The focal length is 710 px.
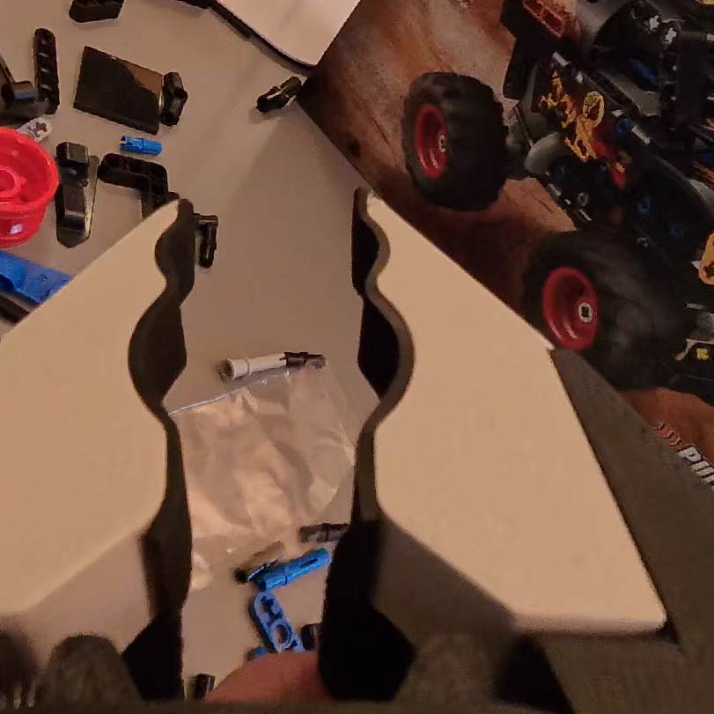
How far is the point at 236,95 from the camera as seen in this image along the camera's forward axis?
0.292 meters

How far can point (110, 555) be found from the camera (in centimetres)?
6.8

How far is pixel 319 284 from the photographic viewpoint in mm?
273

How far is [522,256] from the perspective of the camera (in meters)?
0.292

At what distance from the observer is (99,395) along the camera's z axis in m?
0.083
